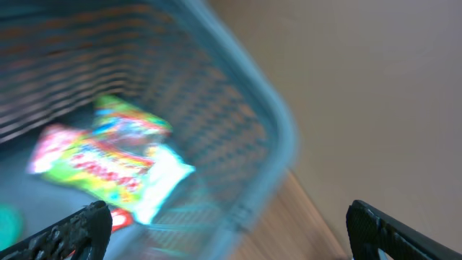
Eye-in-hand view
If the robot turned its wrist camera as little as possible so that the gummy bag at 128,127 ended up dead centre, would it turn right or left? left
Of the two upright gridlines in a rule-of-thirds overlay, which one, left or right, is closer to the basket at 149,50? left
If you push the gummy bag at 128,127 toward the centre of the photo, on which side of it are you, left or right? left
